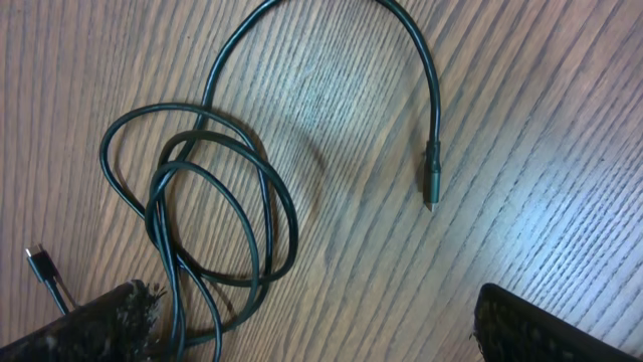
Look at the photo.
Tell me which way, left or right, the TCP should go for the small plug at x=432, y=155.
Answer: right
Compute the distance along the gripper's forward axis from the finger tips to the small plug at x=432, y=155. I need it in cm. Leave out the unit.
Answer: 10.0
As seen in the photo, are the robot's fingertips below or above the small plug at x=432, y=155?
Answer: below
